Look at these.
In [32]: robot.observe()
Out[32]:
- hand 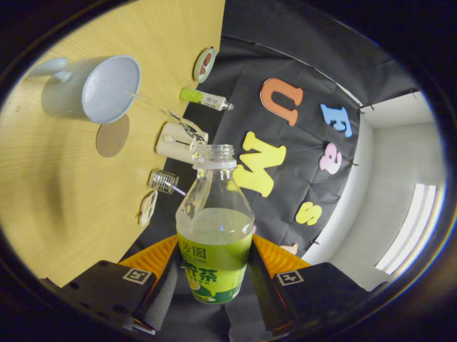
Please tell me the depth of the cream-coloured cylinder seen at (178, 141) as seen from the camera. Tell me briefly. Roughly 18.0 inches from the viewpoint.
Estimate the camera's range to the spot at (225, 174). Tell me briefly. 4.2 inches or so.
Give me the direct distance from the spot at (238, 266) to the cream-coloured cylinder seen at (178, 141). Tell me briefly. 17.3 inches or so.
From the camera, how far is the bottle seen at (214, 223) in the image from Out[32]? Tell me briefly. Around 3.7 inches.
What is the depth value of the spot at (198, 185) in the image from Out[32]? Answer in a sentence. The depth is 4.2 inches.
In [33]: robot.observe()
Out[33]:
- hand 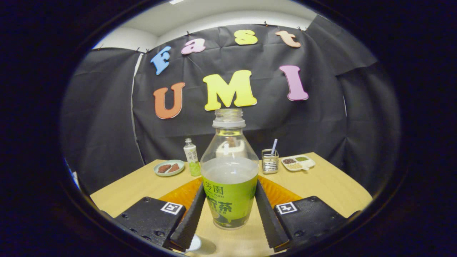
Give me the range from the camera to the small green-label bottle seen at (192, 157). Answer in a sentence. The small green-label bottle seen at (192, 157) sits about 18.8 inches away.
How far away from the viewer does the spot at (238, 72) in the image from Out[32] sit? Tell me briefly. Approximately 27.1 inches.
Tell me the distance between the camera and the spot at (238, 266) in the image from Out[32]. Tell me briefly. Depth: 3.9 inches.
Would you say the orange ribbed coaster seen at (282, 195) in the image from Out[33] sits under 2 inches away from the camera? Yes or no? No.
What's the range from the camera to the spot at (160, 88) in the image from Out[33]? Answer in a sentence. It's 29.3 inches away.
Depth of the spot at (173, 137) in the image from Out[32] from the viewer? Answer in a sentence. The camera is 17.6 inches from the spot at (173, 137) in the image from Out[32].
